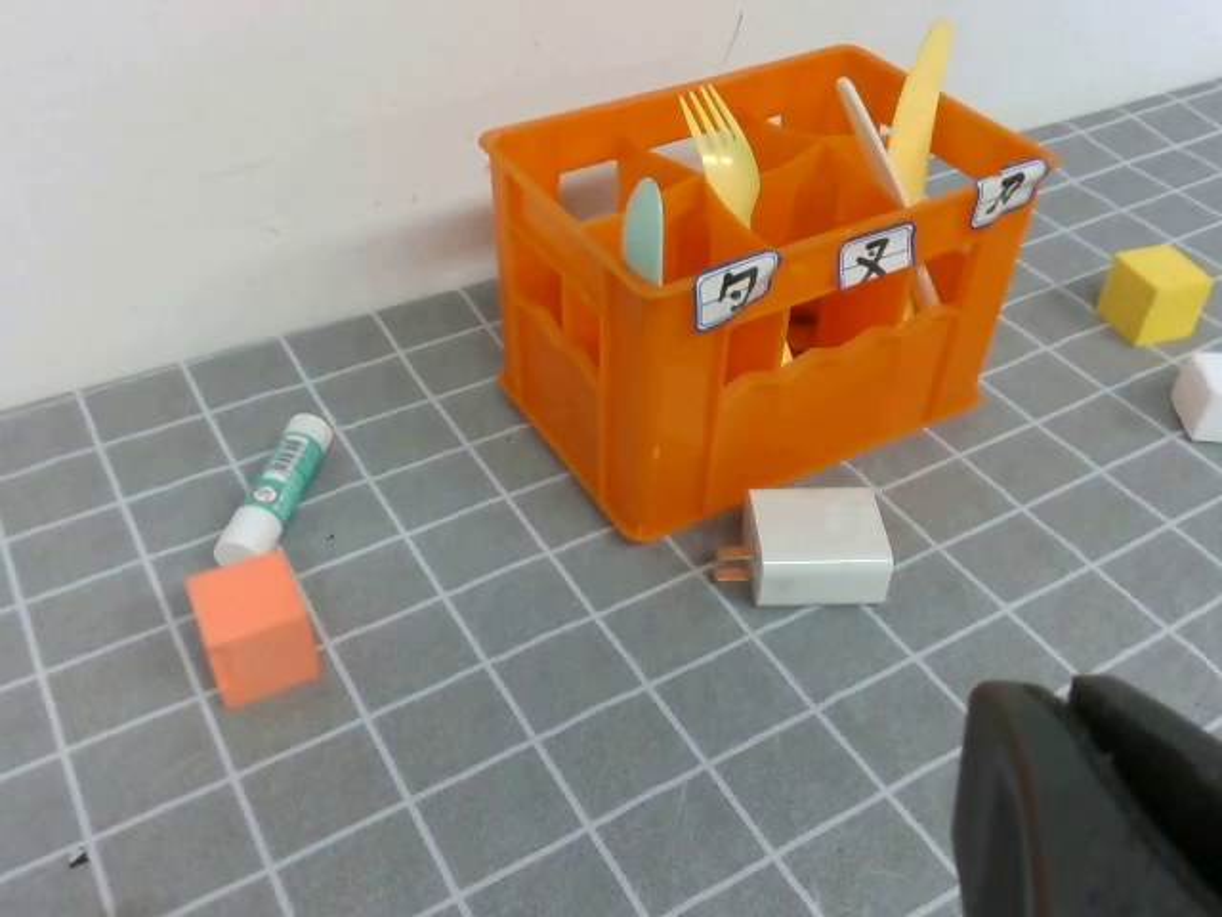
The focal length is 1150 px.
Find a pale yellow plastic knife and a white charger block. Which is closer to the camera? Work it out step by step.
Pale yellow plastic knife: at (909, 142), depth ≈ 50.0 cm
White charger block: at (1198, 386), depth ≈ 55.3 cm
Depths: 50.0 < 55.3
Closer to the camera: pale yellow plastic knife
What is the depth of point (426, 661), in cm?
45.3
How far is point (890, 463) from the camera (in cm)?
54.3
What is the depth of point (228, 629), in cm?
41.7
